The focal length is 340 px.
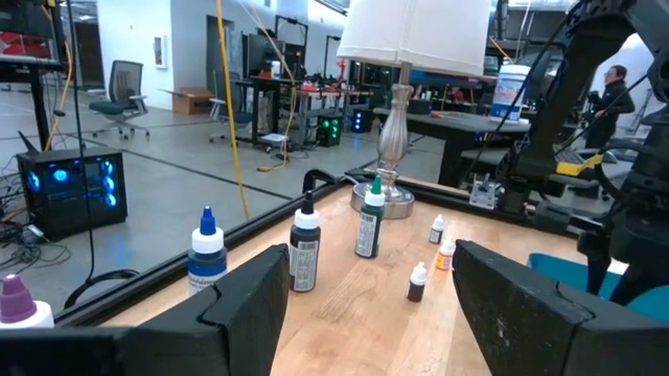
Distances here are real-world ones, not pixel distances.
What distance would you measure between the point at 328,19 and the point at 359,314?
5875 millimetres

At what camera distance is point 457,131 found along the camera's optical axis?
3.608ft

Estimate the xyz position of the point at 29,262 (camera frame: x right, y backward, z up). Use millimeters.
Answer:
(-1611, -1754, -372)

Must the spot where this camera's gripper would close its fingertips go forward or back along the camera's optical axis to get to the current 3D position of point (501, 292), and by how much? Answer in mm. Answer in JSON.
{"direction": "back", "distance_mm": 31}

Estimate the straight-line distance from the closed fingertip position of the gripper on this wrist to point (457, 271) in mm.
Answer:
28

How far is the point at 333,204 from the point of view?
684 mm

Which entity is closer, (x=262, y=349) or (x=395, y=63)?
(x=262, y=349)

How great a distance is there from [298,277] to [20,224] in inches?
103.52

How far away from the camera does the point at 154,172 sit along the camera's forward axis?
129.57 inches

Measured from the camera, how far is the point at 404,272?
465 millimetres

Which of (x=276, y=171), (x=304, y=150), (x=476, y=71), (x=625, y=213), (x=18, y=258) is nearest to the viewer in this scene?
(x=625, y=213)

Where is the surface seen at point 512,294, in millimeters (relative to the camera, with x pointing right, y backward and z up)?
(38, -74, -22)

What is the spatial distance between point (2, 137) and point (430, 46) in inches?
181.77

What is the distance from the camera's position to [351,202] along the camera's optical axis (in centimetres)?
69.5

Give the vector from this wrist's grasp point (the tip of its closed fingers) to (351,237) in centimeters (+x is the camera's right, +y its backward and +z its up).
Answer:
(1.3, -44.2, -5.6)

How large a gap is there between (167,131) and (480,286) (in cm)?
566.5

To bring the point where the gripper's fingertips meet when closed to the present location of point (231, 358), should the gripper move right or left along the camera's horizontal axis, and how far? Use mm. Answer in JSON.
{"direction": "left", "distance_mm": 30}

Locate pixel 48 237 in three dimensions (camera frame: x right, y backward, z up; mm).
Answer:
(-1746, -2023, -278)

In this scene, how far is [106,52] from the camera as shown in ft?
17.452

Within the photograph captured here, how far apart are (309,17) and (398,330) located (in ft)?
18.880

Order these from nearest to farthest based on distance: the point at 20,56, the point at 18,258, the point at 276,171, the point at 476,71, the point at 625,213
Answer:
the point at 625,213 < the point at 476,71 < the point at 18,258 < the point at 20,56 < the point at 276,171

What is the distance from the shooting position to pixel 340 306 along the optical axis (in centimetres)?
38.1

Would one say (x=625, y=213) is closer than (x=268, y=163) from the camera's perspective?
Yes

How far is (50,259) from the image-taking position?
71.03 inches

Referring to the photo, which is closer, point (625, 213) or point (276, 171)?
point (625, 213)

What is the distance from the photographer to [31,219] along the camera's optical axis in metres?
2.073

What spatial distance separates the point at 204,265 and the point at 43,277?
193.0 cm
